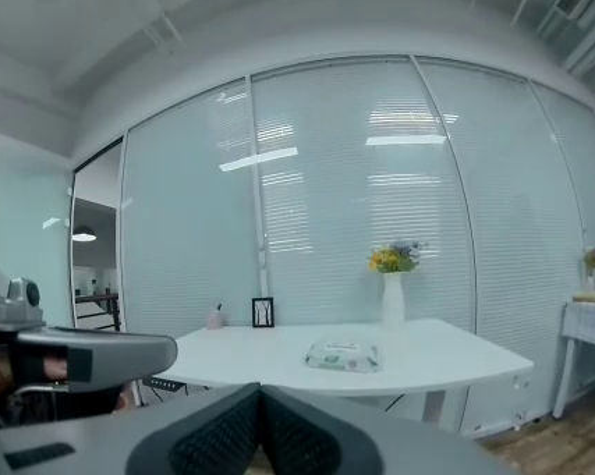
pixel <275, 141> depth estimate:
47.3in
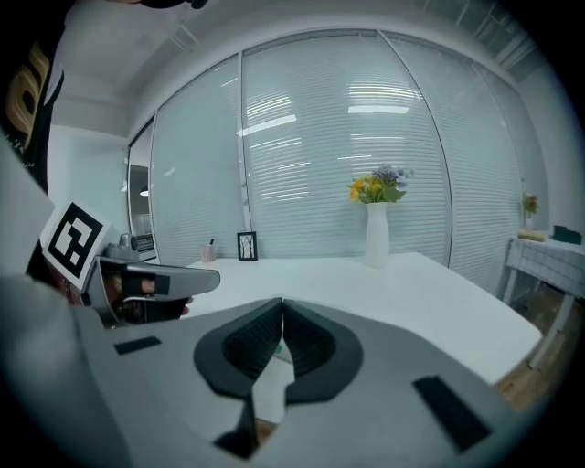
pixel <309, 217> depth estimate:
26.1in
